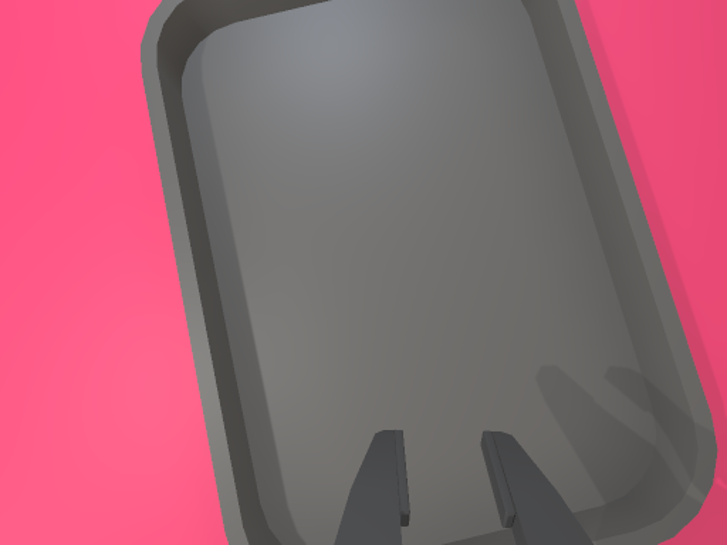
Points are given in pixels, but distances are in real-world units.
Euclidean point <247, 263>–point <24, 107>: 15.6 cm
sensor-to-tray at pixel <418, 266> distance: 24.4 cm
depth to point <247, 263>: 24.7 cm
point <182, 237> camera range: 21.9 cm
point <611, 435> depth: 23.1 cm
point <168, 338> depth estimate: 24.5 cm
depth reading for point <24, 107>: 26.5 cm
